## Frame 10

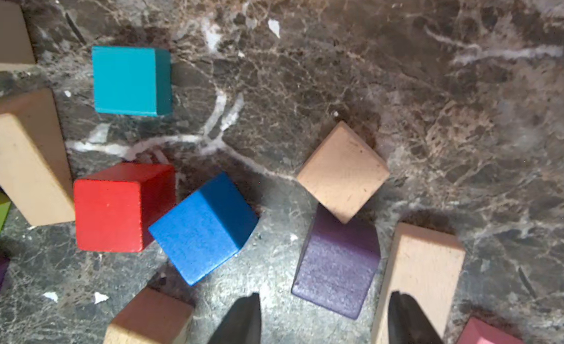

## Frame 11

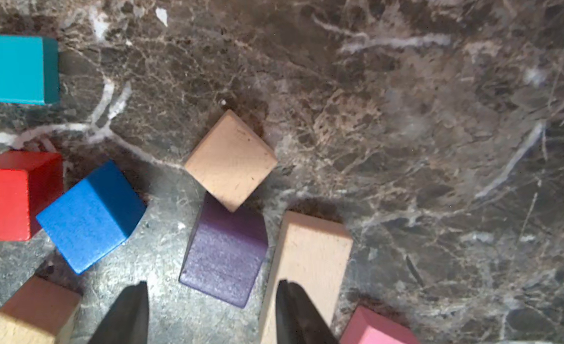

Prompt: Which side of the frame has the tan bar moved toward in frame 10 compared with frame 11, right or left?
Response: right

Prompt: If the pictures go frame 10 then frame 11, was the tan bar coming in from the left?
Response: no

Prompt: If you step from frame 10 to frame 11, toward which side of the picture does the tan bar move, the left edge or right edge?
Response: left edge

